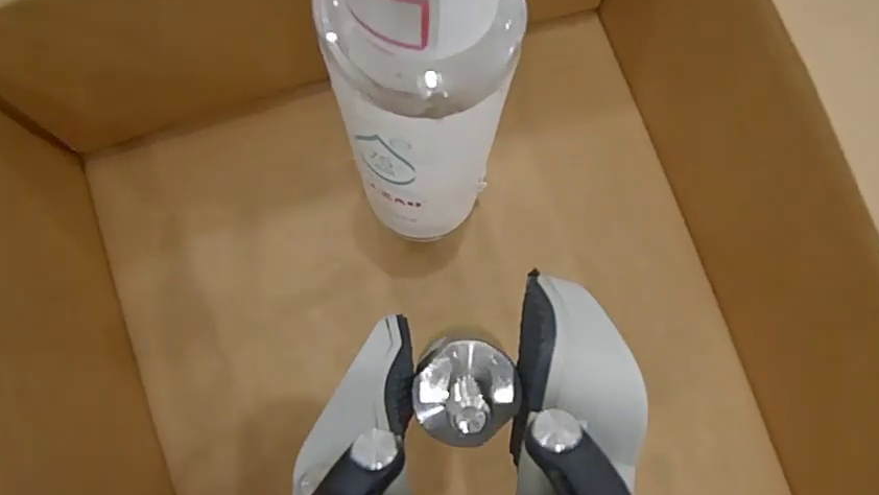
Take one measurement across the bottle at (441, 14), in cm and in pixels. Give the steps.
Actual size ~ 3.9 cm
Endpoints: (313, 14), (527, 14)
Size in pixels = 527 - 313 = 214 px
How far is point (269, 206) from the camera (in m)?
0.18
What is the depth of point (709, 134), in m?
0.16
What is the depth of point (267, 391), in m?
0.17
